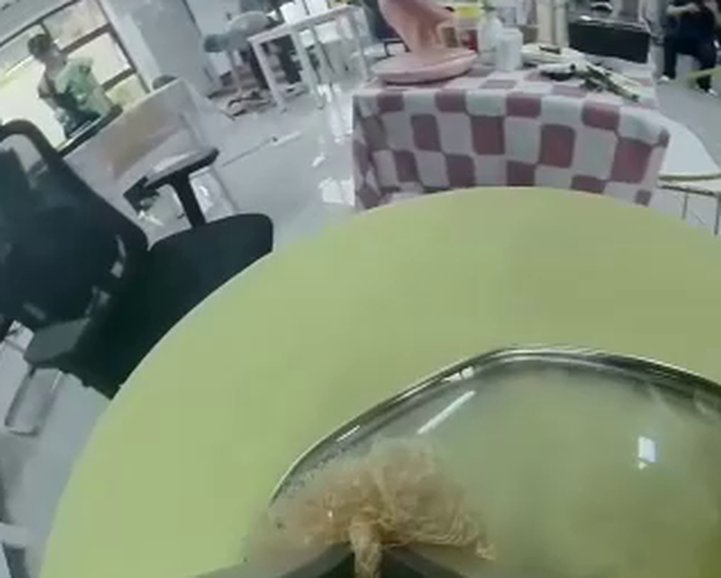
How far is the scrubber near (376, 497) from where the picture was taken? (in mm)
98

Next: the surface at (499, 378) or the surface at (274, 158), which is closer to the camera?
surface at (499, 378)

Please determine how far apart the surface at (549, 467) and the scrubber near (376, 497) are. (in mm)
80

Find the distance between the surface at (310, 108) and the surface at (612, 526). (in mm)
3795

